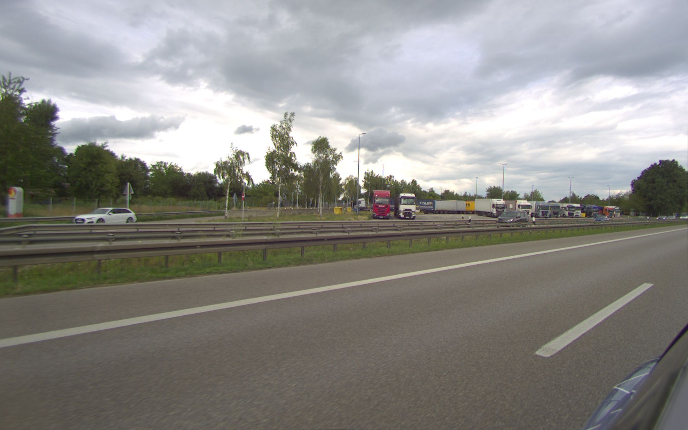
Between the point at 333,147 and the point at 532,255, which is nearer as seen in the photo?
the point at 532,255

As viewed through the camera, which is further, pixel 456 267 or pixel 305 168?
pixel 305 168

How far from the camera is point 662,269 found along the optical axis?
9466 mm

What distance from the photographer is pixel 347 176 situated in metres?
77.6

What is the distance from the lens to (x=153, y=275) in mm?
7715

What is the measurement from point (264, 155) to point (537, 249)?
3022 cm

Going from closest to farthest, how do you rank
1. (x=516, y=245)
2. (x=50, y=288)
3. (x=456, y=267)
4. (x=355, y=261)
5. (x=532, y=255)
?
(x=50, y=288) → (x=456, y=267) → (x=355, y=261) → (x=532, y=255) → (x=516, y=245)

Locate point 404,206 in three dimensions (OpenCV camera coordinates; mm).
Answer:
(9492, -653, 52401)

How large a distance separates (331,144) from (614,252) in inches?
1257

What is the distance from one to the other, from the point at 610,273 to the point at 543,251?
17.3 ft

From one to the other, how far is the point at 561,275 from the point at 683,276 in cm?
290

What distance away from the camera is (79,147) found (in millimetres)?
38690

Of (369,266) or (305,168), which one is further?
(305,168)

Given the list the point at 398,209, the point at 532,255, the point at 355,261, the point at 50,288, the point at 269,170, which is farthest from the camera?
the point at 398,209

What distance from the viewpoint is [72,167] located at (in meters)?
38.2

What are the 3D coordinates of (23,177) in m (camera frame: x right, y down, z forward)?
(-29.81, -3.05, 33.52)

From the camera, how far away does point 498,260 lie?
430 inches

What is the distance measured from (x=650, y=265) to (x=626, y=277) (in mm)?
3141

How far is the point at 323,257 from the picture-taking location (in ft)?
35.6

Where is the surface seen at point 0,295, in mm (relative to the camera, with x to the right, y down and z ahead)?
(-5738, 1373, 6022)

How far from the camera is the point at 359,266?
964cm

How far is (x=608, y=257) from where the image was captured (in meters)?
11.9

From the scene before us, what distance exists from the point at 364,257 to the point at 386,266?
196cm
